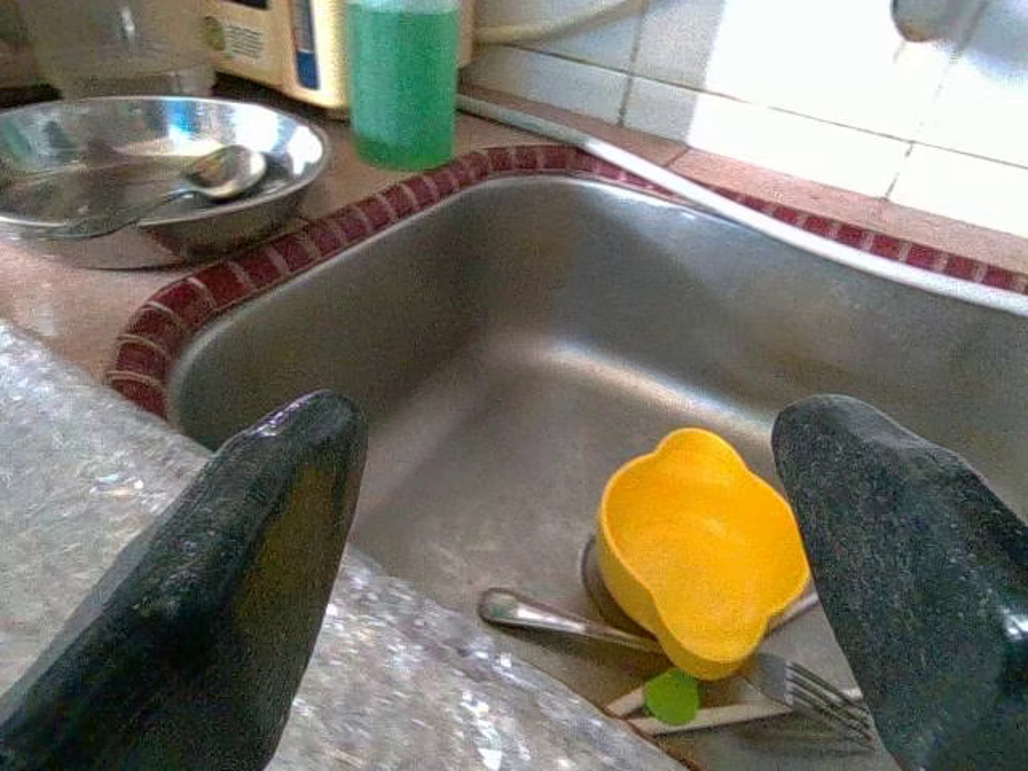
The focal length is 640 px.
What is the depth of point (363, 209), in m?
0.330
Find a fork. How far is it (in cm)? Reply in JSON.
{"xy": [771, 691], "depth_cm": 30.5}
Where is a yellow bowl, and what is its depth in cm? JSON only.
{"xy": [701, 545], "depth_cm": 34.3}
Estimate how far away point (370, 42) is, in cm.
33.1
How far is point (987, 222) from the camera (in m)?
0.390
